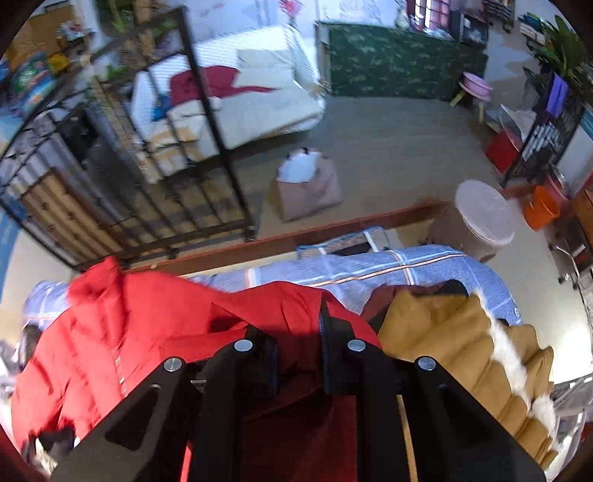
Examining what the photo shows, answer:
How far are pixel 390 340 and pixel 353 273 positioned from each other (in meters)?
0.154

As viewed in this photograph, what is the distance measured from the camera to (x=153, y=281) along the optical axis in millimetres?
373

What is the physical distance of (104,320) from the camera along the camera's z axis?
0.316 metres

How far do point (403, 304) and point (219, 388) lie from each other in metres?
0.261

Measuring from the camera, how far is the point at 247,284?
0.395 m

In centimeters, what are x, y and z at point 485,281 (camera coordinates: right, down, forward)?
(33.6, 7.2, 30.9)

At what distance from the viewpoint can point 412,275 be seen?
343 mm

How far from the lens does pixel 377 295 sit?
32.6 centimetres

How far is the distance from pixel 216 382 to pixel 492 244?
2.424ft

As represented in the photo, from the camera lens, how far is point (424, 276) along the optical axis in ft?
1.102

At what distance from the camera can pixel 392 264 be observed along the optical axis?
36.8cm

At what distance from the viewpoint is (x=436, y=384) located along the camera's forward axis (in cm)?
5.1

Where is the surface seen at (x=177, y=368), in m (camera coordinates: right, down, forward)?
(-0.039, 0.042, 0.060)

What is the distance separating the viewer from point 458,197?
1.898 feet

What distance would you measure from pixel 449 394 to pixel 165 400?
0.083 m

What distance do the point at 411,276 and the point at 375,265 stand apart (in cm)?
6.5

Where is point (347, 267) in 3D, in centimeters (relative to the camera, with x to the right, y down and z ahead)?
(8.6, 4.5, 38.6)

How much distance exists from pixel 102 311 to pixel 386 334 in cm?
49.3
